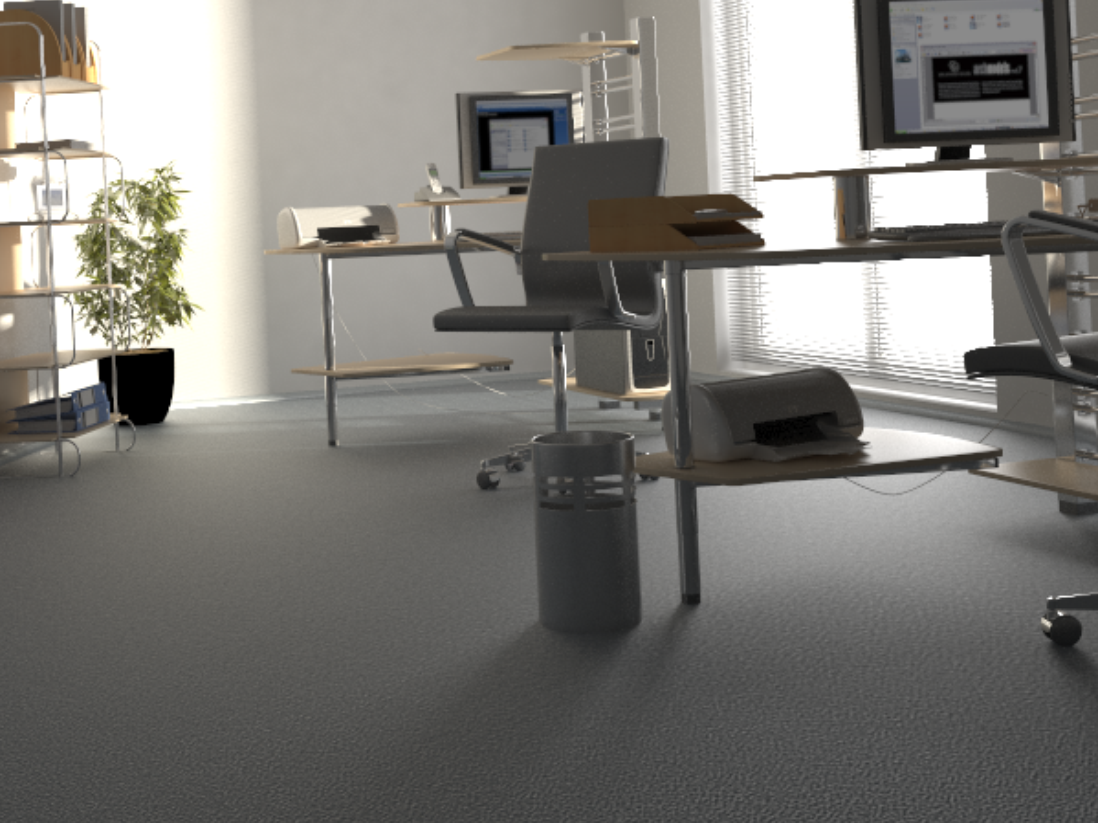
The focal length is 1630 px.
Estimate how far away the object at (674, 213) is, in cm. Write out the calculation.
Endpoints: (589, 225), (754, 206)
True span ≈ 36.3 cm
Span in pixels = √((754 - 589)² + (225 - 206)²) = 166 px
Distance = focal length × true span / span in pixels = 1630 × 36.3 / 166 = 356.4 cm
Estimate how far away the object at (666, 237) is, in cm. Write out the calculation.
Endpoints: (590, 241), (759, 234)
True span ≈ 37.0 cm
Span in pixels = √((759 - 590)² + (241 - 234)²) = 169 px
Distance = focal length × true span / span in pixels = 1630 × 37.0 / 169 = 356.9 cm
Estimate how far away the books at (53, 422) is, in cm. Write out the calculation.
Endpoints: (14, 420), (109, 418)
True span ≈ 34.3 cm
Span in pixels = √((109 - 14)² + (420 - 418)²) = 95 px
Distance = focal length × true span / span in pixels = 1630 × 34.3 / 95 = 588.5 cm
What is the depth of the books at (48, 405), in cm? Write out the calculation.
Endpoints: (15, 420), (106, 393)
True span ≈ 34.5 cm
Span in pixels = √((106 - 15)² + (420 - 393)²) = 95 px
Distance = focal length × true span / span in pixels = 1630 × 34.5 / 95 = 591.9 cm
